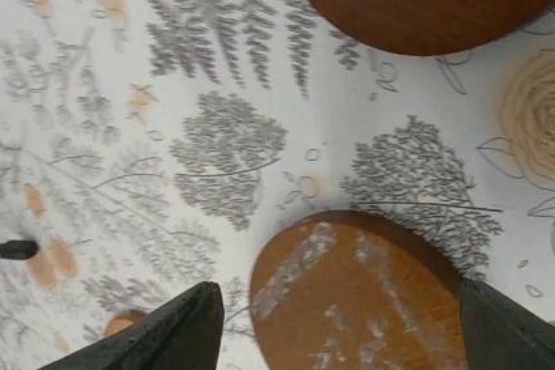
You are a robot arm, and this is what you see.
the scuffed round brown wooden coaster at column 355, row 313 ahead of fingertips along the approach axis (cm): 2.8
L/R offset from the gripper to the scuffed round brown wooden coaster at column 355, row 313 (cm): right: 0.5
